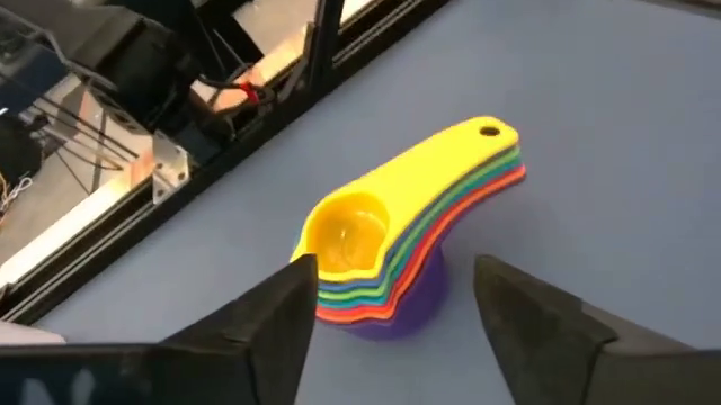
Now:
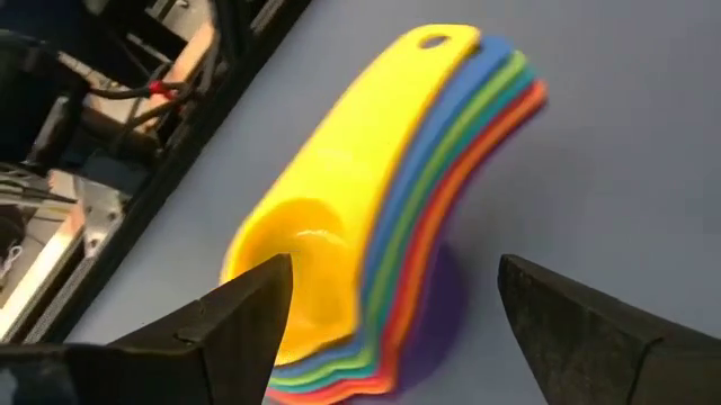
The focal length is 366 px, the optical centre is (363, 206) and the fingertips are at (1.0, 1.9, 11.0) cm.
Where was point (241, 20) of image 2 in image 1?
[327, 55]
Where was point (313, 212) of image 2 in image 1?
[371, 203]
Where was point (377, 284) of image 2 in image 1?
[397, 256]
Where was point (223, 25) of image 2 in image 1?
[312, 55]
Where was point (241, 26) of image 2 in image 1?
[325, 58]
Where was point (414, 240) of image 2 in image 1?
[425, 237]
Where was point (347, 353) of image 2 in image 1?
[370, 285]
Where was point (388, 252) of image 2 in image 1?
[409, 243]
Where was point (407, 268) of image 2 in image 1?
[417, 252]
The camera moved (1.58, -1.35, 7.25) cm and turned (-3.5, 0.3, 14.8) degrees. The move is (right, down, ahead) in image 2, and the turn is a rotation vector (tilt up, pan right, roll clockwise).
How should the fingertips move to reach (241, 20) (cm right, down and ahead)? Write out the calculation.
In image 1: (327, 55)
Lens distortion: small
Without the rotation = (327, 55) rotated by (3.5, -0.3, -14.8) degrees = (283, 43)
Parallax in x = 283 - 241 = 42 px
Pixels from centre = 283 - 363 = -80 px
Depth = (focal length * move right - pixels from centre * move ahead) / parallax = (366 * 1.58 - (-80) * 7.25) / 42 = (578.28 - (-580)) / 42 = 1158.28 / 42 = 27.6 cm
Right of the camera = (x - centre x) * depth / focal length = (241 - 363) * 27.6 / 366 = -9.2 cm
Down from the camera = (y - centre y) * depth / focal length = (20 - 206) * 27.6 / 366 = -14.0 cm
From the fingertips = (right, down, depth) - fingertips = (-9.2, -14.0, 27.6) - (1.0, 1.9, 11.0) = (-10.2, -15.9, 16.6) cm
If I closed now, would that point be between the fingertips? no
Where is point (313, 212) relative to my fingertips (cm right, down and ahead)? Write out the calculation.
In image 1: (371, 203)
Lens distortion: small
Without the rotation = (371, 203) rotated by (3.5, -0.3, -14.8) degrees = (365, 179)
Parallax in x = 365 - 313 = 52 px
Pixels from centre = 365 - 363 = 2 px
Depth = (focal length * move right - pixels from centre * move ahead) / parallax = (366 * 1.58 - 2 * 7.25) / 52 = (578.28 - 14.5) / 52 = 563.78 / 52 = 10.8 cm
Right of the camera = (x - centre x) * depth / focal length = (313 - 363) * 10.8 / 366 = -1.5 cm
Down from the camera = (y - centre y) * depth / focal length = (212 - 206) * 10.8 / 366 = 0.2 cm
From the fingertips = (right, down, depth) - fingertips = (-1.5, 0.2, 10.8) - (1.0, 1.9, 11.0) = (-2.5, -1.7, -0.2) cm
If I closed now, would that point be between the fingertips? maybe
